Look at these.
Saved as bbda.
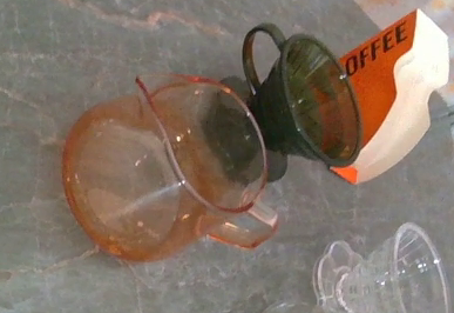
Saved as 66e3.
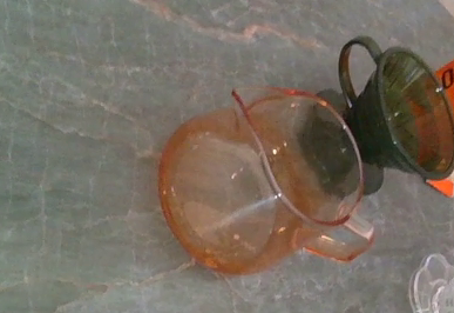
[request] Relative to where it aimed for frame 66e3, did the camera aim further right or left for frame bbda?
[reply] right
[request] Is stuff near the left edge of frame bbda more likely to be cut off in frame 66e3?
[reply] no
